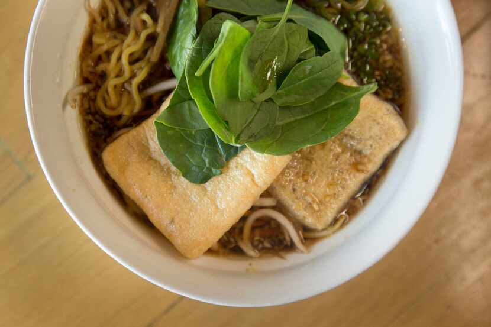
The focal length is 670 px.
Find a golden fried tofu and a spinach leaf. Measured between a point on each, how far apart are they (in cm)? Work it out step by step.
Golden fried tofu: at (182, 196), depth ≈ 28.3 cm
Spinach leaf: at (203, 79), depth ≈ 25.3 cm
Difference in the image plane ≈ 4.7 cm
Depth difference = 28.3 - 25.3 = 3.0 cm
Total distance = √(difference in the image plane² + depth difference²) = √(4.7² + 3.0²) = 5.6 cm
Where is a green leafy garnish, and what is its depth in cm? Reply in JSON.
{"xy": [313, 120], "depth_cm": 26.6}
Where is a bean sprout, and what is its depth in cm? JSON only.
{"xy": [278, 219], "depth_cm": 30.8}
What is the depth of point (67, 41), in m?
0.278
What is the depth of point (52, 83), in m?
0.273
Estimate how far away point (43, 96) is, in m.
0.269
